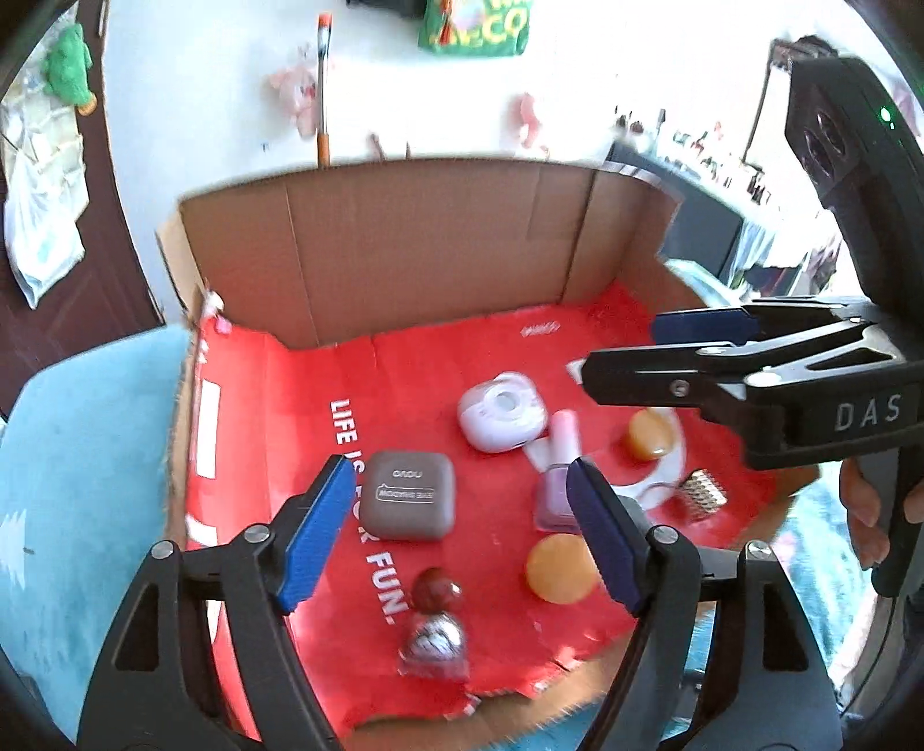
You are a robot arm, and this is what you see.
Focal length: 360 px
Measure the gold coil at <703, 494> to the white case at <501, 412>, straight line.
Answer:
14.8 centimeters
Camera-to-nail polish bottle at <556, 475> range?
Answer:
18.6 centimeters
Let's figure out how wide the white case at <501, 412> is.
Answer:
5.4 centimeters
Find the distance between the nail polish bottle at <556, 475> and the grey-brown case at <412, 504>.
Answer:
8.0 centimeters
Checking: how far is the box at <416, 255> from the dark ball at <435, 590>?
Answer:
20.3 centimeters
